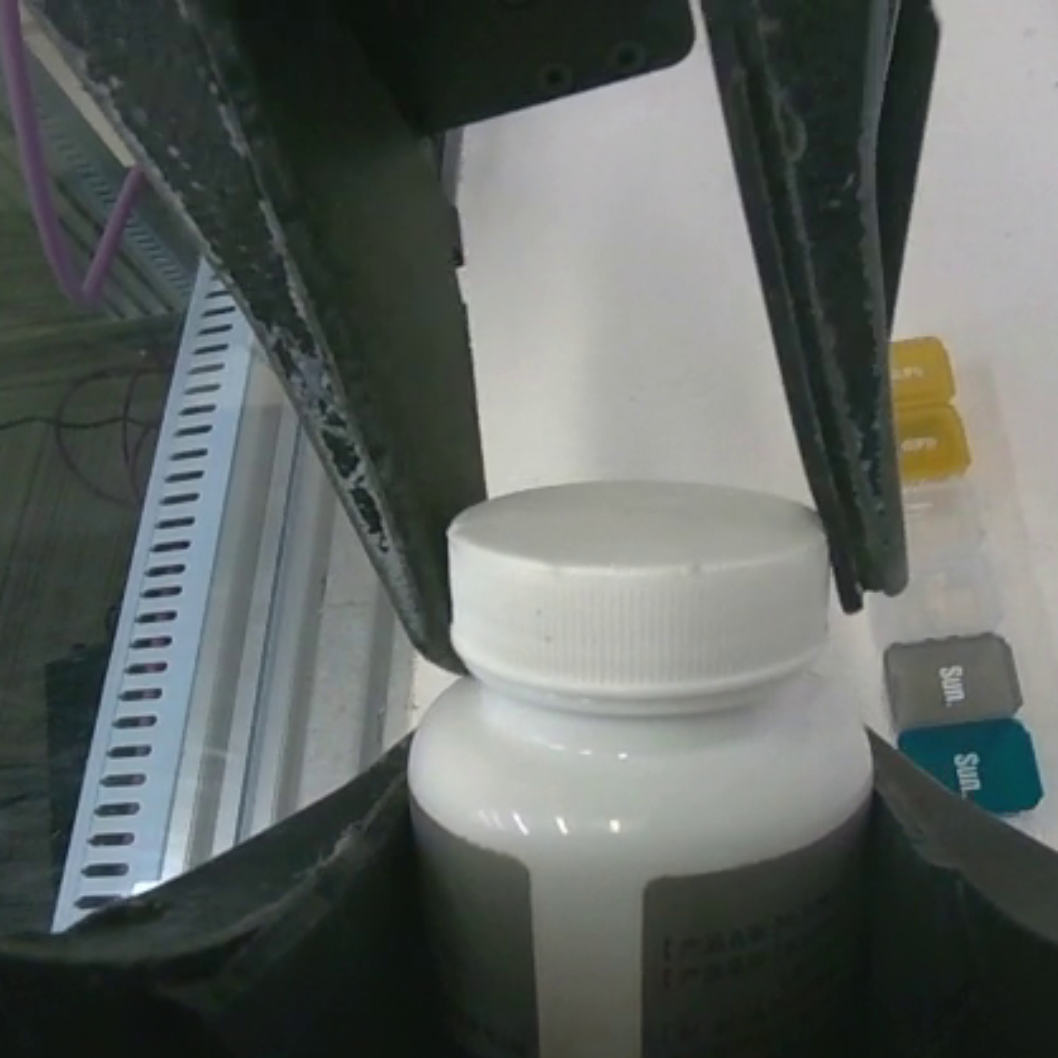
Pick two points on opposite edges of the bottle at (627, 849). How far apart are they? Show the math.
True size ~ 4.4 cm
Endpoints: (418, 849), (859, 849)
Size in the image = 859 - 418 = 441 px
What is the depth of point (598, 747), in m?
0.089
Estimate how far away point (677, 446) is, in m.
0.383
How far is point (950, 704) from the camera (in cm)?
30.2
